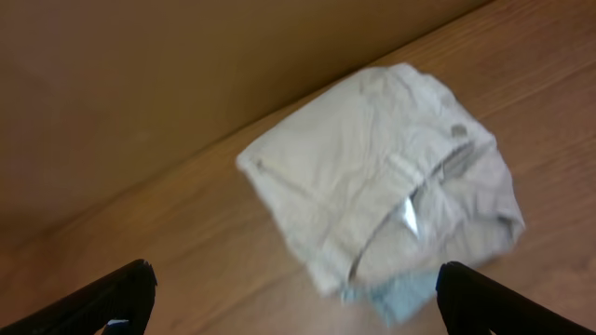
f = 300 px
how far do the fingers have to go forward to get to the cloth at pixel (382, 154)
Give it in meters.
Approx. 0.260 m.
how much to nudge the hand left or right for the cloth at pixel (382, 154)
Give it in meters.
0.101 m right.
